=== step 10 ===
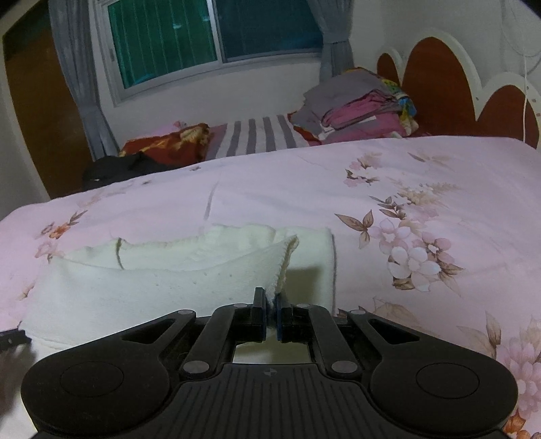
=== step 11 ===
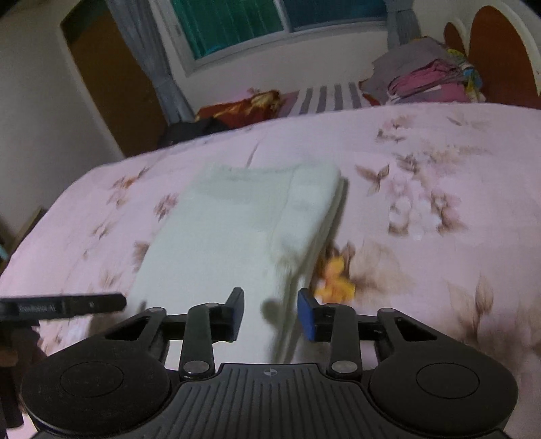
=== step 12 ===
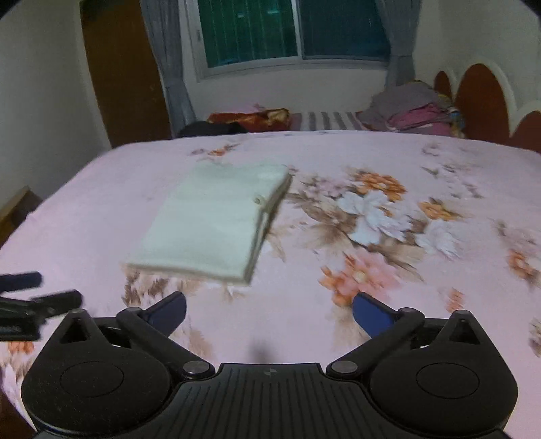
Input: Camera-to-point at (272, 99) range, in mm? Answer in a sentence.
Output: Along the camera's viewing axis, the point at (272, 99) is 1836 mm out.
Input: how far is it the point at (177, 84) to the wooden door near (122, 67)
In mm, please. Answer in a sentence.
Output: The segment joining the point at (177, 84) and the wooden door near (122, 67) has a length of 676 mm.
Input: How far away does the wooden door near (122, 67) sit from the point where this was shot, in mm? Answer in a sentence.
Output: The camera sees the wooden door near (122, 67) at a depth of 1637 mm.
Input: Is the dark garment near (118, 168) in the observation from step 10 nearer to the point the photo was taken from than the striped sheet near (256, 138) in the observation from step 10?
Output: Yep
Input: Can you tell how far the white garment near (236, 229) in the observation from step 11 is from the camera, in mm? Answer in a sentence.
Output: The camera is separated from the white garment near (236, 229) in the observation from step 11 by 273 mm.
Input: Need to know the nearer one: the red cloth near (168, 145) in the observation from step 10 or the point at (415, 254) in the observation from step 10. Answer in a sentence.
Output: When the red cloth near (168, 145) in the observation from step 10 and the point at (415, 254) in the observation from step 10 are compared by distance to the camera, the closer is the point at (415, 254) in the observation from step 10.
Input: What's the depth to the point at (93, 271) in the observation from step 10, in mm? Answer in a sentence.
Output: The distance from the camera to the point at (93, 271) in the observation from step 10 comes out to 270 mm.
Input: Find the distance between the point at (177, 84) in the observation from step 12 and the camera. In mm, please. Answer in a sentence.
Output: The distance from the camera to the point at (177, 84) in the observation from step 12 is 1702 mm.
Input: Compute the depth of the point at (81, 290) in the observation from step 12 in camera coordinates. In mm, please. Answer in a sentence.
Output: The range from the camera to the point at (81, 290) in the observation from step 12 is 248 mm.
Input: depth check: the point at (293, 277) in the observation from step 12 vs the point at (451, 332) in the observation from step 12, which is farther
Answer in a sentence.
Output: Of the two, the point at (293, 277) in the observation from step 12 and the point at (451, 332) in the observation from step 12, the farther is the point at (293, 277) in the observation from step 12.
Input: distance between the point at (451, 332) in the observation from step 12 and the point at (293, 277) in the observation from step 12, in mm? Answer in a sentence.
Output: The distance separating the point at (451, 332) in the observation from step 12 and the point at (293, 277) in the observation from step 12 is roughly 192 mm.
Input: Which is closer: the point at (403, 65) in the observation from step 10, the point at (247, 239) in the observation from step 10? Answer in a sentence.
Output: Comparing the point at (403, 65) in the observation from step 10 with the point at (247, 239) in the observation from step 10, the nearer to the camera is the point at (247, 239) in the observation from step 10.
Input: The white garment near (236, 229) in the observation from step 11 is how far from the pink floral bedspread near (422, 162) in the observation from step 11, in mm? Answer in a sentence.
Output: The white garment near (236, 229) in the observation from step 11 lies at a distance from the pink floral bedspread near (422, 162) in the observation from step 11 of about 253 mm.
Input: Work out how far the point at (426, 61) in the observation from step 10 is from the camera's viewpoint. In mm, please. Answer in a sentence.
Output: From the lens, the point at (426, 61) in the observation from step 10 is about 876 mm away.
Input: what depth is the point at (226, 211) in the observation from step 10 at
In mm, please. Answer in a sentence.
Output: The depth of the point at (226, 211) in the observation from step 10 is 330 mm.
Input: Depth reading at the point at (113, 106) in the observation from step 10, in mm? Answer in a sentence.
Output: Looking through the camera, the point at (113, 106) in the observation from step 10 is about 1470 mm away.
